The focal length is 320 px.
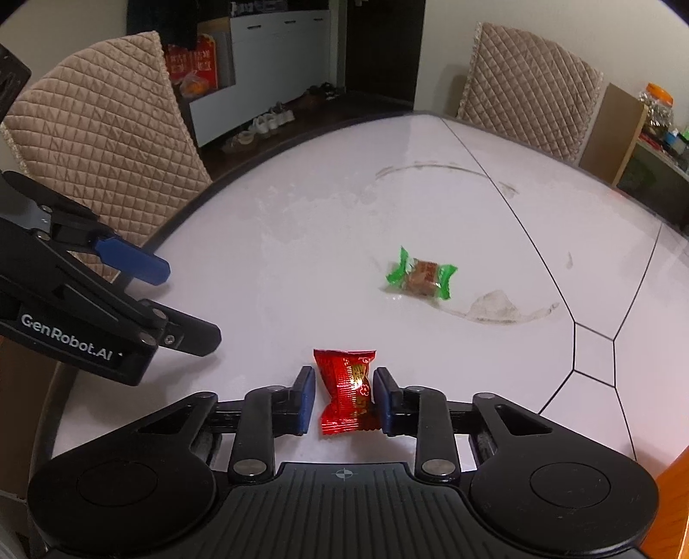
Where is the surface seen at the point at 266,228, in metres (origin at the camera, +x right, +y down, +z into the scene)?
(-0.062, -0.054, 0.247)

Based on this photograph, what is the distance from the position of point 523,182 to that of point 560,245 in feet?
0.363

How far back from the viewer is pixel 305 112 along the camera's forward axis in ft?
7.500

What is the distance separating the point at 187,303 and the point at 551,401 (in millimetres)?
244

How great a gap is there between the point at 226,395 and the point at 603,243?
14.91 inches

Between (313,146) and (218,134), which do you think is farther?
(218,134)

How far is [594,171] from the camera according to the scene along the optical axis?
0.797 metres

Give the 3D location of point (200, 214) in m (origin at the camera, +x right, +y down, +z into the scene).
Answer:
(-0.128, -0.074, 0.261)

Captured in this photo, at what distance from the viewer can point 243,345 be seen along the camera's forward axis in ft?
0.598

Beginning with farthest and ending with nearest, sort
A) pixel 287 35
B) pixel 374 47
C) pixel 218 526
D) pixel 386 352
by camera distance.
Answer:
pixel 374 47 > pixel 287 35 > pixel 386 352 > pixel 218 526

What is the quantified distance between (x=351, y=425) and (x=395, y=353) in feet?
0.190

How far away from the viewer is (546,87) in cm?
69.3

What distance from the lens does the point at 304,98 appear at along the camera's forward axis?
7.572 ft

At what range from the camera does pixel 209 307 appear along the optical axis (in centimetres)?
19.9

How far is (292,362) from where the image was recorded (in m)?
0.177

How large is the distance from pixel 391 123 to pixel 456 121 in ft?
0.387

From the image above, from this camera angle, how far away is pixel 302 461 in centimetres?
14.2

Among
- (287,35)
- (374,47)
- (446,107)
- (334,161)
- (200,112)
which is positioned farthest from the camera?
(374,47)

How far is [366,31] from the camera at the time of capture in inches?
83.69

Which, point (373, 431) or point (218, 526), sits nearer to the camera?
point (218, 526)

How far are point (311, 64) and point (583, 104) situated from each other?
2337 mm

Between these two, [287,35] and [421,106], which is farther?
[287,35]

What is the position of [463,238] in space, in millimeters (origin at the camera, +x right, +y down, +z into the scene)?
(97, -48, 248)
